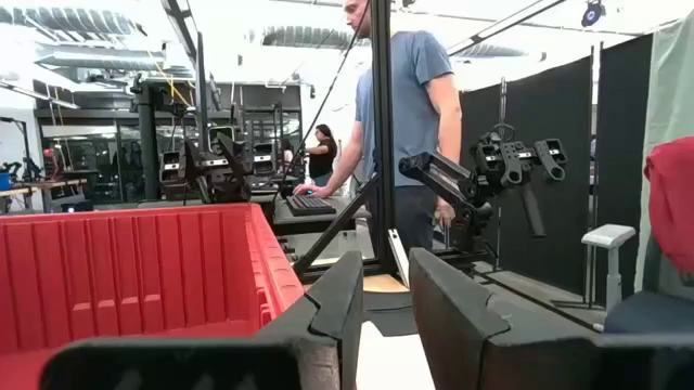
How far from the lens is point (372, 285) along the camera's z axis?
2.492ft

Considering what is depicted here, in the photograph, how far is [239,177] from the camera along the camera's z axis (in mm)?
586

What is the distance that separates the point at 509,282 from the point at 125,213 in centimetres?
314.0

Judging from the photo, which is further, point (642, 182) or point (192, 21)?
point (192, 21)

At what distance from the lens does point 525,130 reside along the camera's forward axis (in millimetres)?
2902

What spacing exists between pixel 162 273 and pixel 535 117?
2.99 m

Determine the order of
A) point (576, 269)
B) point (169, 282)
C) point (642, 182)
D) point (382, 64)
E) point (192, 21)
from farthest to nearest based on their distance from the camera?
point (192, 21)
point (576, 269)
point (642, 182)
point (382, 64)
point (169, 282)

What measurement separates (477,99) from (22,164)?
19.437 feet

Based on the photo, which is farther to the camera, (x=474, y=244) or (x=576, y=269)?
(x=576, y=269)

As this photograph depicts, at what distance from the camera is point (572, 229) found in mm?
2568

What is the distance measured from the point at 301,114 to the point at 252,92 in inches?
33.40

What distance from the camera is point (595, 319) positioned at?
2343mm

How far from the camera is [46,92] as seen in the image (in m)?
5.06

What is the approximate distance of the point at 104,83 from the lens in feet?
17.25

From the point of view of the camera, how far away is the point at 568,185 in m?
2.54

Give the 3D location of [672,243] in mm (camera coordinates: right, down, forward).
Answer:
(1165, 161, 1253)

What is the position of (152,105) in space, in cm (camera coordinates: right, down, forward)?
(-67.5, -31.9, 119.2)
